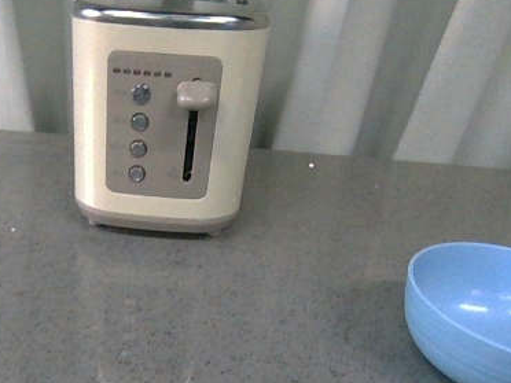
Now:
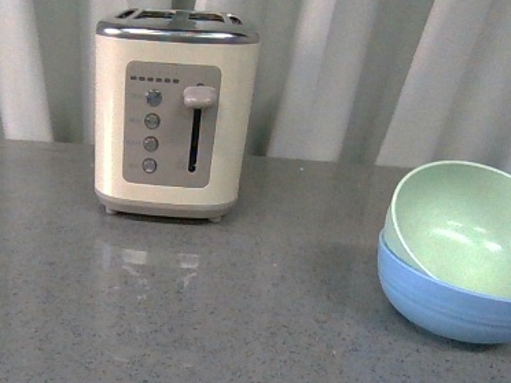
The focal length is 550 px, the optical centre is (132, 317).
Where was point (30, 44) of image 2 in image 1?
[6, 21]
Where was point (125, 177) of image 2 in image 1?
[109, 187]
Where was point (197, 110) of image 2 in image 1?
[192, 111]
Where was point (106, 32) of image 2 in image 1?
[84, 14]
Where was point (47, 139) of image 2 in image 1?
[27, 128]
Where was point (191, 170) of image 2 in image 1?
[186, 179]
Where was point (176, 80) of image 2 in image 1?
[168, 73]
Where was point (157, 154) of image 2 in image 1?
[145, 160]
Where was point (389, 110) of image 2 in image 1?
[411, 97]
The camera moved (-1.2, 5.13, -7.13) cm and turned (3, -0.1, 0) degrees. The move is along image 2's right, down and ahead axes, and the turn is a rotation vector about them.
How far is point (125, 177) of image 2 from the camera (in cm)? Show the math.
In image 1: (109, 187)
Lens distortion: small
Corrected for the turn = (109, 187) rotated by (-3, 0.1, 0) degrees = (110, 217)
Disparity in y = 217 - 177 = 40 px
Pixels from centre = 217 - 317 = -100 px
Depth = (focal length × move down - pixels from centre × move ahead) / disparity = (550 × 5.13 - (-100) × (-7.13)) / 40 = (2821.5 - 713) / 40 = 2108.5 / 40 = 52.7 cm
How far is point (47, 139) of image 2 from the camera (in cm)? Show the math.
In image 1: (27, 128)
Lens distortion: small
Corrected for the turn = (27, 128) rotated by (-3, 0.1, 0) degrees = (30, 160)
Disparity in y = 160 - 139 = 21 px
Pixels from centre = 160 - 317 = -157 px
Depth = (focal length × move down - pixels from centre × move ahead) / disparity = (550 × 5.13 - (-157) × (-7.13)) / 21 = (2821.5 - 1119.41) / 21 = 1702.09 / 21 = 81.1 cm
